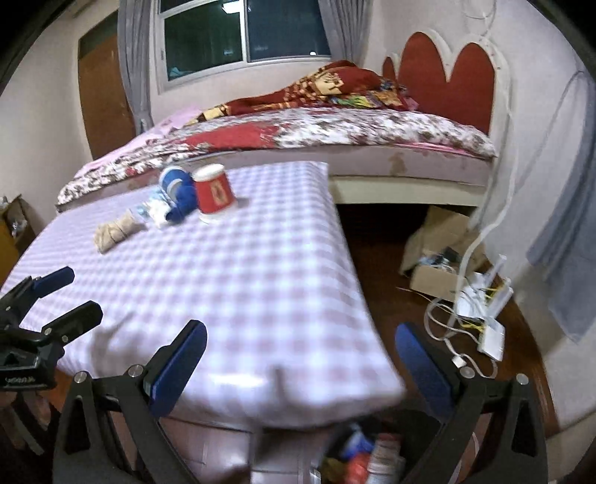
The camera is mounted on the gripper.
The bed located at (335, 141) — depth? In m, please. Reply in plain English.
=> 0.566 metres, roughly.
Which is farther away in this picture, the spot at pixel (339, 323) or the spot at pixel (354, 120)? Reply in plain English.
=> It's the spot at pixel (354, 120).
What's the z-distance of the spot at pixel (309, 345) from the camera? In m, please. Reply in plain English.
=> Its depth is about 0.181 metres.
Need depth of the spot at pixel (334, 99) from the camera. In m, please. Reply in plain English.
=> The depth is 1.123 metres.
